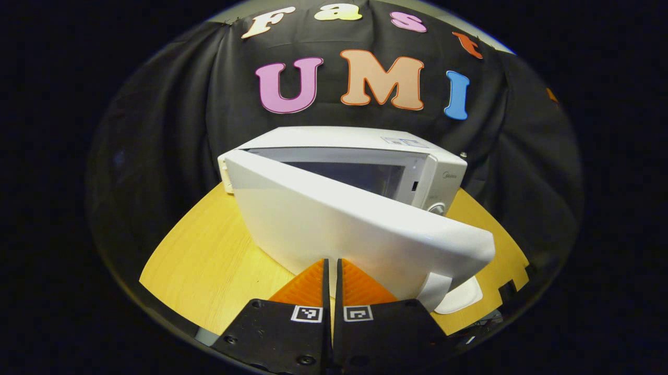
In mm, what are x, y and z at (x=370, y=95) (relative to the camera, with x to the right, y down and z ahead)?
(147, -433, 553)

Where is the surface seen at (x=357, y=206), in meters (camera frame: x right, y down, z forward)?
(0.017, 0.013, 0.118)

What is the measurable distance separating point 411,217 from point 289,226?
12.8cm

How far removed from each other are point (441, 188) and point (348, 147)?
0.187 metres

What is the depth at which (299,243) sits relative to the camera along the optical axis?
7.37 inches

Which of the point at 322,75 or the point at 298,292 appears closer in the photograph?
the point at 298,292

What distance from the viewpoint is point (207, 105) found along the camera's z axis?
1.798ft

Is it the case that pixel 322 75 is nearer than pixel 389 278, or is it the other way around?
pixel 389 278

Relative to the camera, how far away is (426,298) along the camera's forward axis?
88 mm

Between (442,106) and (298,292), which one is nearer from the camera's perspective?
(298,292)

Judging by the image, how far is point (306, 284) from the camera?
0.100m

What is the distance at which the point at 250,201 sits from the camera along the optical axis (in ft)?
0.714

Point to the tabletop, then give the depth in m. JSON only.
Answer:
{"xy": [208, 260], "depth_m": 0.279}

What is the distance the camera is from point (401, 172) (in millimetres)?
280

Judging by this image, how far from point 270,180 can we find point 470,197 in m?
0.792

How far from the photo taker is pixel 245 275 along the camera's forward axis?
10.69 inches

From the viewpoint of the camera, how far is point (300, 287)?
9.5 cm

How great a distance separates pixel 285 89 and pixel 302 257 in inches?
27.82
